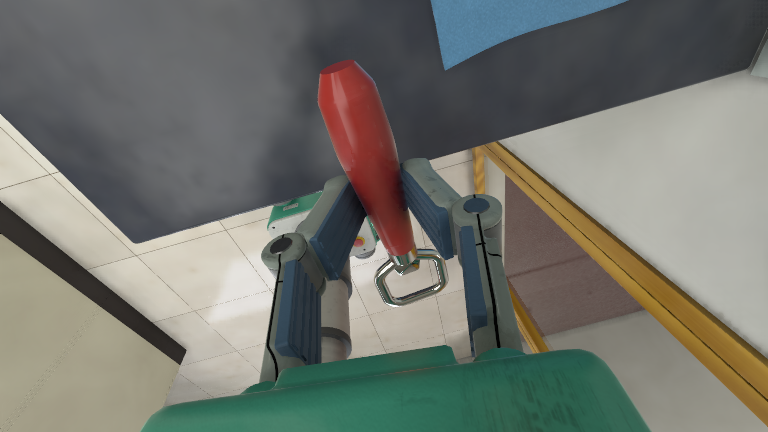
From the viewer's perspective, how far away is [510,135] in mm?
327

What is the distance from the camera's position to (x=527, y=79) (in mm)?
294

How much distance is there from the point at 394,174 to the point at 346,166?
0.063 ft

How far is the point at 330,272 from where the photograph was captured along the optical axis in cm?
10.8

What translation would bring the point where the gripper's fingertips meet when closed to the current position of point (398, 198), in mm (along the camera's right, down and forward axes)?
(7, -1, -4)

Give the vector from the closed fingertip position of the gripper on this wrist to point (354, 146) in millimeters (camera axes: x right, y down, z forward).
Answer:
(-9, -18, -25)

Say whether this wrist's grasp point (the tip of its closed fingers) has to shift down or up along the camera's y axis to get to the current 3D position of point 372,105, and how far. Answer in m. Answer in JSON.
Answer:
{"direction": "up", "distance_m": 0.030}

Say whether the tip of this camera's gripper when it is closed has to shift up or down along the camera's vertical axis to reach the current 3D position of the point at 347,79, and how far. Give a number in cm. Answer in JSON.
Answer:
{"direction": "up", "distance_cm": 3.6}

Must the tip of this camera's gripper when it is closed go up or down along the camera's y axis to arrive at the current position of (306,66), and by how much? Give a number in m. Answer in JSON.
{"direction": "up", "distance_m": 0.127}

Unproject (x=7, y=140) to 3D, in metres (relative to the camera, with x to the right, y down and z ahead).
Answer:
(-1.335, -0.268, 1.037)

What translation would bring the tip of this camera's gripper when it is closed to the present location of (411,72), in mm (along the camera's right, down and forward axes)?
(27, -128, 148)

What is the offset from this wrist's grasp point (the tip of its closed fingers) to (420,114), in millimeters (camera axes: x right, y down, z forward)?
(38, -97, 172)

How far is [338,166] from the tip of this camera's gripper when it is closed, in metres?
0.20

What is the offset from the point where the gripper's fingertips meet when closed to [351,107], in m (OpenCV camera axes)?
(-0.010, -0.028, -0.033)

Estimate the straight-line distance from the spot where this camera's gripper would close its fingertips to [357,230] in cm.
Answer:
1.7

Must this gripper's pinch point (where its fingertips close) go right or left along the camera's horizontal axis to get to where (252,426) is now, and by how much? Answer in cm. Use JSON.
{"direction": "left", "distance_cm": 1.8}

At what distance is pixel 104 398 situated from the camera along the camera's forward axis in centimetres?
131.8

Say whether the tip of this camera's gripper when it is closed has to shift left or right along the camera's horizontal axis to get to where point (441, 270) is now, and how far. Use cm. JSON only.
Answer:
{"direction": "right", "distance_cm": 3.4}

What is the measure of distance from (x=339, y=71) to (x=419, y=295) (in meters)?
0.14

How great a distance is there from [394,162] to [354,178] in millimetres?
17
